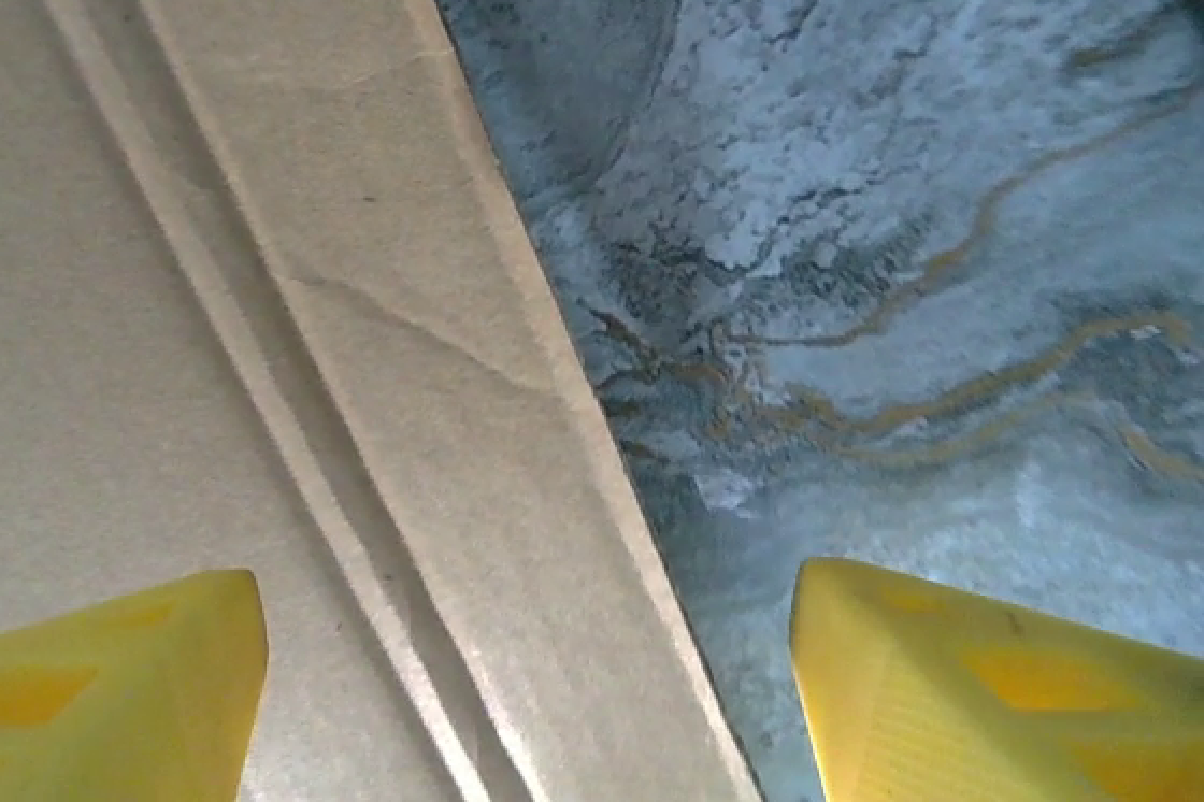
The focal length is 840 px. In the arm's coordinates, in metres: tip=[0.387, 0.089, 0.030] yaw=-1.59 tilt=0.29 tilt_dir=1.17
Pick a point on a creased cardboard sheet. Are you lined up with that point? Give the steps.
Creased cardboard sheet: pixel (188, 297)
Going straight down, the gripper lands at: (558, 527)
Offset right in the image ~ -0.049 m
Offset up in the image ~ 0.028 m
Image right, in the arm's axes = (cos(yaw), sin(yaw)) = (cos(-1.59), sin(-1.59)) = (-0.019, -1.000)
Image up, in the arm's axes = (-sin(yaw), cos(yaw)) = (1.000, -0.019)
Move = offset right * image right + offset up * image up = -0.049 * (-0.019, -1.000) + 0.028 * (1.000, -0.019) = (0.029, 0.048) m
Goal = tip + move = (0.387, 0.089) + (0.029, 0.048) = (0.416, 0.137) m
Length of the move = sqrt(0.029**2 + 0.048**2) = 0.056 m
Lined up (within 0.02 m)? 0.056 >= 0.02, so no
